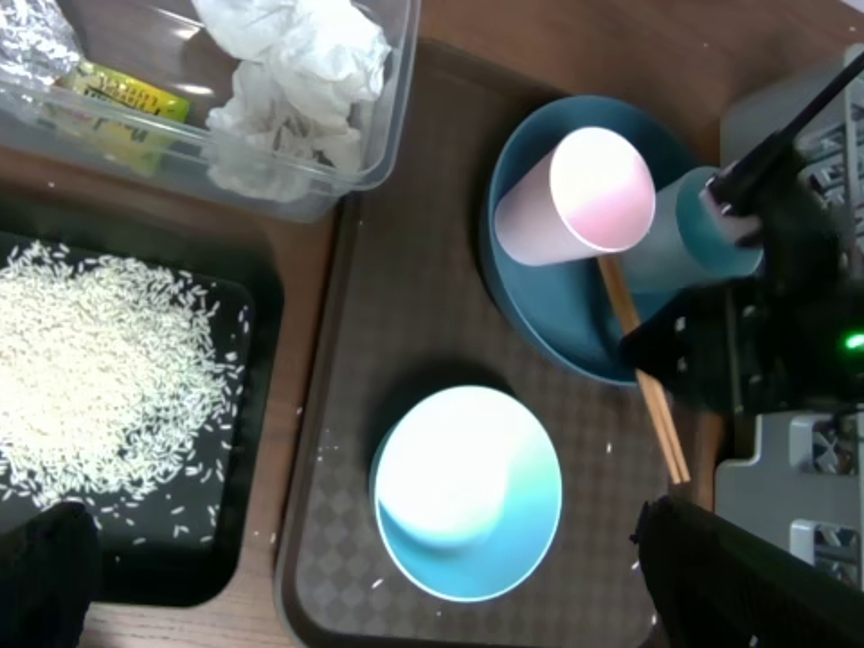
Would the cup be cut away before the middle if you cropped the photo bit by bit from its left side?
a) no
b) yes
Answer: a
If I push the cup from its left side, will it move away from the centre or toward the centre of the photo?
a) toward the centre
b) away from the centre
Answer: b
